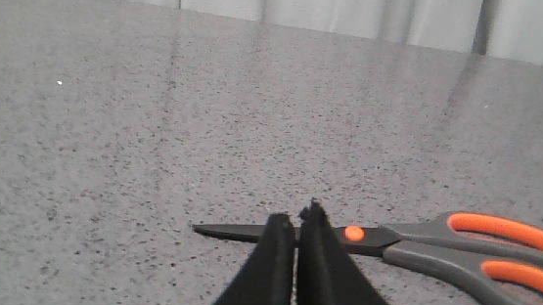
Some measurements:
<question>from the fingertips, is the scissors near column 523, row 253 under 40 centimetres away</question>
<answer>Yep.</answer>
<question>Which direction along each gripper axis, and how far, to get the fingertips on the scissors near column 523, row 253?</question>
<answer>12.1 centimetres to the right, 8.8 centimetres down, 11.5 centimetres forward.</answer>
